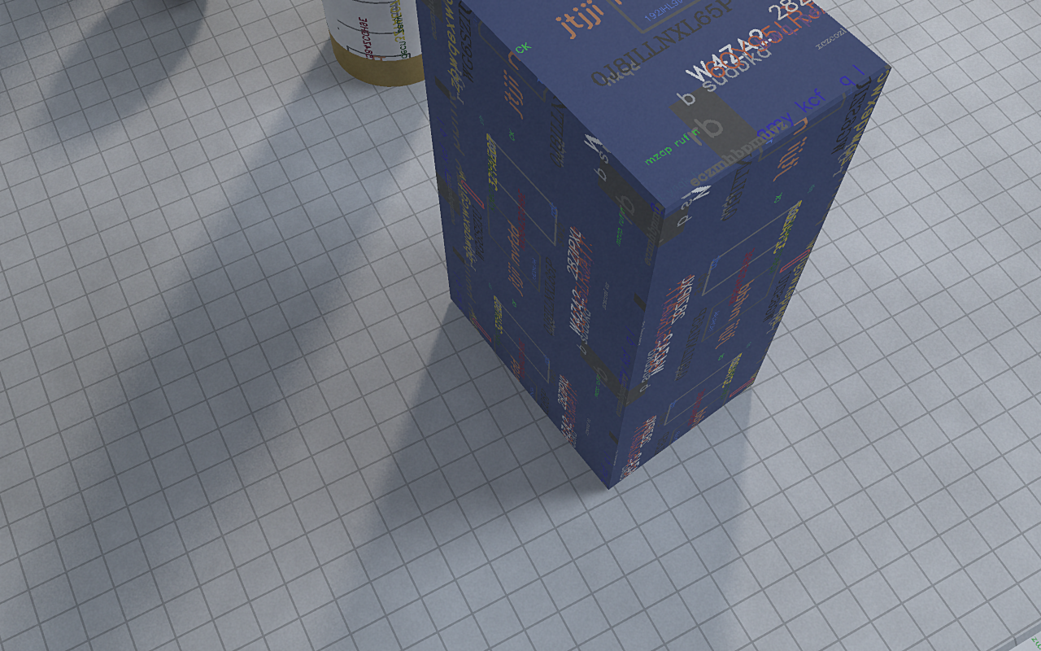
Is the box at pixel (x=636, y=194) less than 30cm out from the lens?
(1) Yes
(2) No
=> 1
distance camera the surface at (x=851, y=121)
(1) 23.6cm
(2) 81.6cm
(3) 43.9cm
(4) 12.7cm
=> 1
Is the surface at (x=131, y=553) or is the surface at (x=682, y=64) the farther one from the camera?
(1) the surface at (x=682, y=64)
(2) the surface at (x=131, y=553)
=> 2
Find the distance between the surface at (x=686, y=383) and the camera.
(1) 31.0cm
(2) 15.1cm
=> 1
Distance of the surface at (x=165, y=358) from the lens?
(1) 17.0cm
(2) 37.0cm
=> 2
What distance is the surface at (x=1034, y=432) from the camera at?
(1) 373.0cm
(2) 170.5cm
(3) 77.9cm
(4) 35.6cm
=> 4
